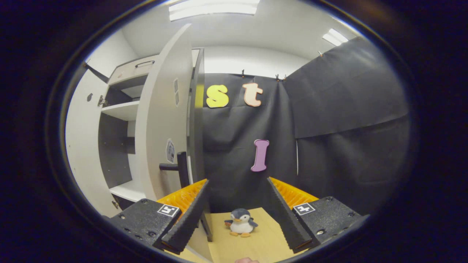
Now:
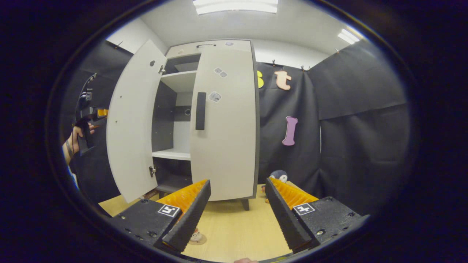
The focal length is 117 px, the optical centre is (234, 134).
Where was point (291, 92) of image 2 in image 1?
[262, 108]
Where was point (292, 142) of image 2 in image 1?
[263, 167]
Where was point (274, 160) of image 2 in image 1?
[241, 189]
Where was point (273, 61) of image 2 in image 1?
[243, 71]
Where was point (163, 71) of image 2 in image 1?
[104, 103]
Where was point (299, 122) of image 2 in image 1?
[271, 144]
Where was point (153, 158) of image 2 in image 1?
[112, 194]
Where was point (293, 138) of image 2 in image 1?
[264, 163]
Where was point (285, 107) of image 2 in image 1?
[254, 128]
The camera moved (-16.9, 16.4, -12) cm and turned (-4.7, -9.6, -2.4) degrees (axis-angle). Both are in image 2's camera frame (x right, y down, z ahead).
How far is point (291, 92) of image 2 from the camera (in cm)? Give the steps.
Match in image 1: (262, 108)
Lens distortion: too large to triangulate
Estimated depth: about 100.5 cm
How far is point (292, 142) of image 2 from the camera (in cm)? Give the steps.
Match in image 1: (263, 167)
Lens distortion: too large to triangulate
Estimated depth: about 99.7 cm
